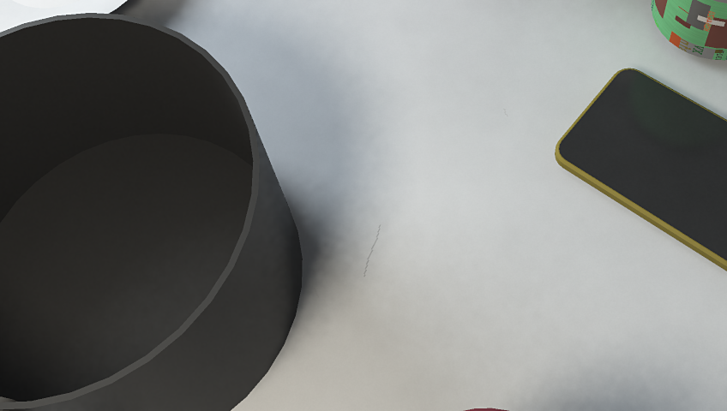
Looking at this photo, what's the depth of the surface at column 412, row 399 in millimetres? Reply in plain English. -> About 478 millimeters from the camera.
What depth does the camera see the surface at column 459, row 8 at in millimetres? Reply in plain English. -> It's roughly 580 millimeters from the lens.
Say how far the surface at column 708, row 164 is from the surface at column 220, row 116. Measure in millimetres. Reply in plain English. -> About 265 millimeters apart.
